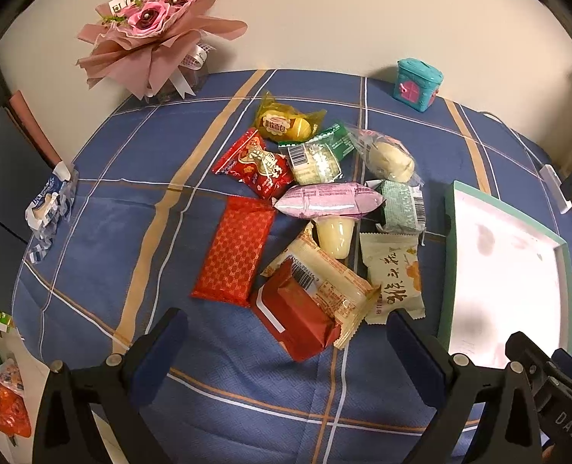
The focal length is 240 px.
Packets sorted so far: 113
(1) Give me the range from the camera to the blue plaid tablecloth at 133,217. Tell me briefly.
Solution: Maybe 268 millimetres.
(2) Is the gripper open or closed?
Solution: The gripper is open.
(3) Compute the depth of the cream barcoded packet at 325,282 in camera coordinates. Tell me briefly.
Solution: Approximately 178 millimetres.
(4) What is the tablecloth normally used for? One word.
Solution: Covering
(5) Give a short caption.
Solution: Assorted snack packets on a blue striped tablecloth
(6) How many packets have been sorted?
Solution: 113 packets have been sorted so far.
